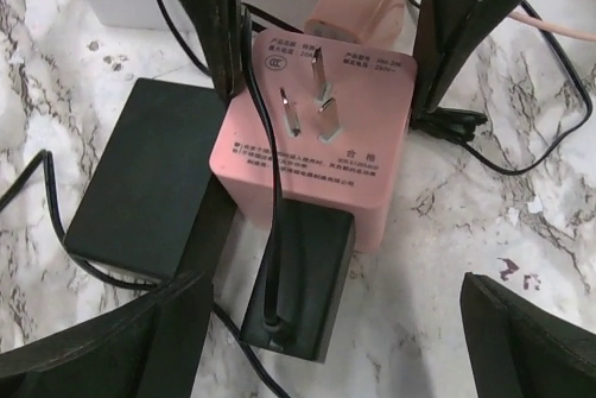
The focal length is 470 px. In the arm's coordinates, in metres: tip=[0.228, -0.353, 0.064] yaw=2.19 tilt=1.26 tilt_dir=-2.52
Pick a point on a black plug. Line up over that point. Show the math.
Black plug: at (302, 282)
Going straight down, the gripper lands at: (334, 286)
Error right in the image ~ -0.010 m
Error up in the image ~ 0.000 m
Image right, in the arm's axes = (cos(yaw), sin(yaw)) = (cos(2.19), sin(2.19)) = (-0.580, 0.814)
Image up, in the arm's axes = (-sin(yaw), cos(yaw)) = (-0.814, -0.580)
Move = error right * image right + error up * image up = -0.010 * (-0.580, 0.814) + 0.000 * (-0.814, -0.580) = (0.006, -0.008) m
Goal = tip + move = (0.228, -0.353) + (0.006, -0.008) = (0.234, -0.361) m
Length of the move = sqrt(0.006**2 + (-0.008)**2) = 0.010 m
Lined up to begin with (within 0.02 m)? 0.010 < 0.02, so yes
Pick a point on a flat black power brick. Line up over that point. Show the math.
Flat black power brick: at (144, 179)
Going straight down, the gripper lands at: (334, 286)
Error right in the image ~ -0.066 m
Error up in the image ~ 0.036 m
Image right, in the arm's axes = (cos(yaw), sin(yaw)) = (cos(2.19), sin(2.19)) = (-0.580, 0.814)
Image up, in the arm's axes = (-sin(yaw), cos(yaw)) = (-0.814, -0.580)
Move = error right * image right + error up * image up = -0.066 * (-0.580, 0.814) + 0.036 * (-0.814, -0.580) = (0.009, -0.075) m
Goal = tip + move = (0.228, -0.353) + (0.009, -0.075) = (0.237, -0.428) m
Length of the move = sqrt(0.009**2 + (-0.075)**2) = 0.076 m
Lined up to begin with (within 0.02 m)? 0.076 >= 0.02, so no
